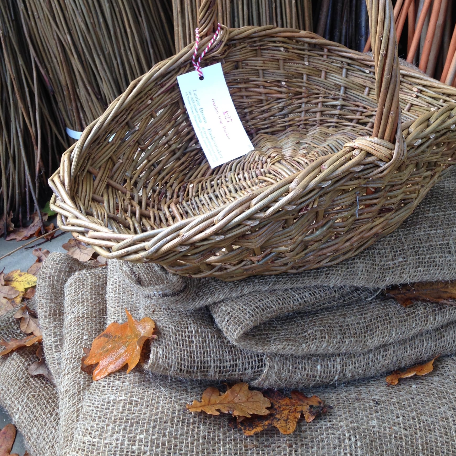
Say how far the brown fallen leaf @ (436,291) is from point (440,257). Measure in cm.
The distance is about 3.3 cm.

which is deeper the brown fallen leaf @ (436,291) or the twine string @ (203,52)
The twine string is farther.

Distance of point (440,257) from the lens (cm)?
Roughly 60.1 cm from the viewpoint.

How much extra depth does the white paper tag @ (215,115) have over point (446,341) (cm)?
Close to 12.9 cm.

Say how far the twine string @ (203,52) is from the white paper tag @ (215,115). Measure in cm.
They're about 6.5 cm apart.

